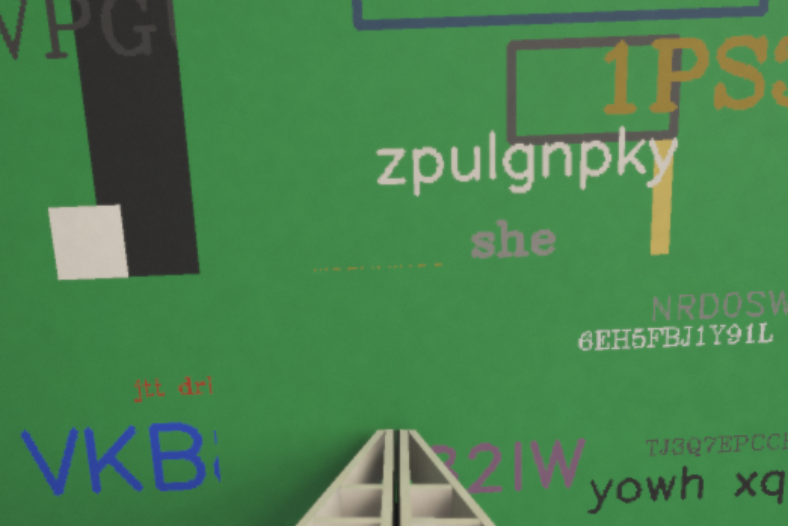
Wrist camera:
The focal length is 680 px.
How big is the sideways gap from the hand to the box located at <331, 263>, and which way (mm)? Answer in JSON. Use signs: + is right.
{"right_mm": -13}
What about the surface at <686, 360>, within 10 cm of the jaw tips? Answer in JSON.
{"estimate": true}
